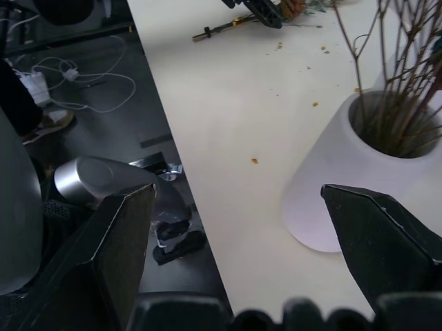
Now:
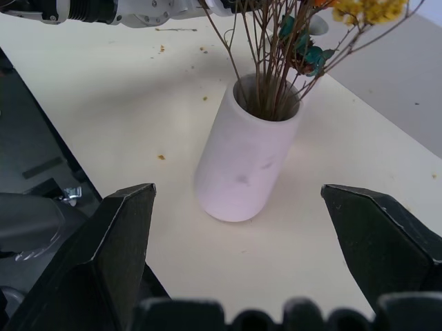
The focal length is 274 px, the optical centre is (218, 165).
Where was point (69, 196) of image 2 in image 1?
[171, 171]
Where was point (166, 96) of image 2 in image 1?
[273, 96]
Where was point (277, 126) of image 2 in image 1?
[396, 163]
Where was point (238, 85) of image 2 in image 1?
[358, 102]
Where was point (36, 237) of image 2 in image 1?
hidden
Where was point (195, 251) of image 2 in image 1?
[267, 268]
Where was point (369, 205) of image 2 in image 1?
on the gripper
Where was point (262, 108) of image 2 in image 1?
[383, 134]
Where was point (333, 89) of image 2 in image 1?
out of view
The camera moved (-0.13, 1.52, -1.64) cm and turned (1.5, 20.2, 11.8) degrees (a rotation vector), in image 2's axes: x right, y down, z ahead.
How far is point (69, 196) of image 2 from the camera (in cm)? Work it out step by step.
Same point in image 1: (171, 171)
Lens distortion: small
Corrected for the turn = (171, 171) rotated by (-1.5, -20.2, -11.8) degrees = (64, 201)
Parallax in x = 64 - 69 = -5 px, too small to triangulate
Depth by eye ≈ 96.4 cm
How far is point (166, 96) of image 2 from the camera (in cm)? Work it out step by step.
Same point in image 1: (273, 96)
Lens distortion: small
Corrected for the turn = (273, 96) rotated by (-1.5, -20.2, -11.8) degrees = (161, 104)
Parallax in y = 104 - 96 = 8 px, too small to triangulate
Depth by eye ≈ 37.8 cm
